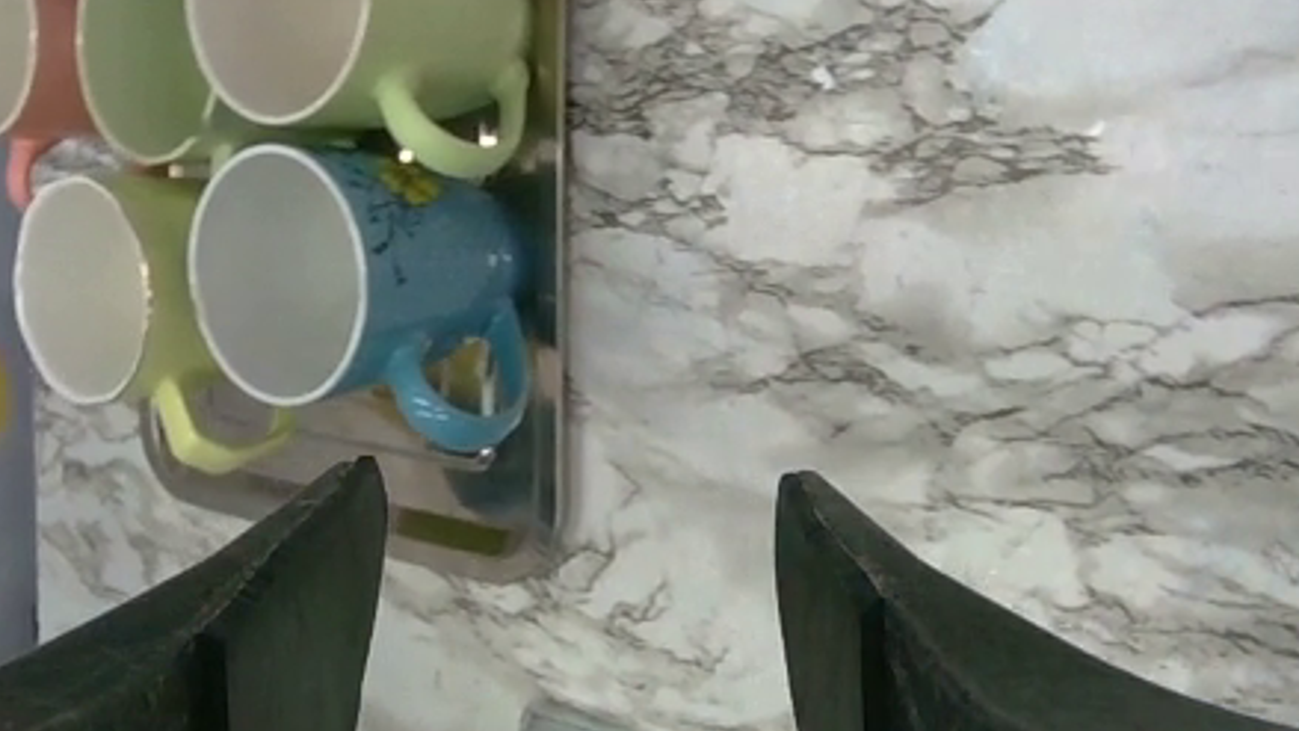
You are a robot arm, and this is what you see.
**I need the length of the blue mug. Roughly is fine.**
0.12 m

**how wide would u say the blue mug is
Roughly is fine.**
0.08 m

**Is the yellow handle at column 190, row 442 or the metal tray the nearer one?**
the yellow handle

